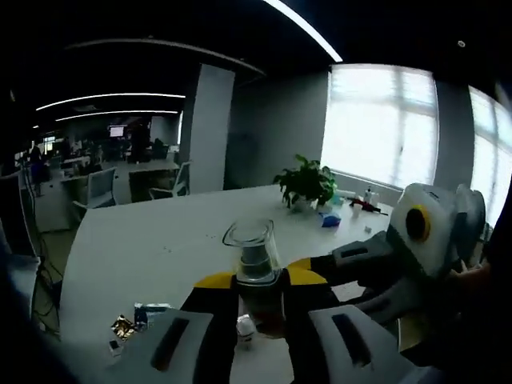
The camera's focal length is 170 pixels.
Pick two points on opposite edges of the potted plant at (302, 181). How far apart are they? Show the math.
True size ≈ 33.2 cm
Endpoints: (289, 169), (324, 203)
Size in pixels = √((324 − 289)² + (203 − 169)²) = 49 px
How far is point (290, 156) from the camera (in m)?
2.957
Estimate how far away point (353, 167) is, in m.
2.181
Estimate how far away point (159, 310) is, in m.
0.298
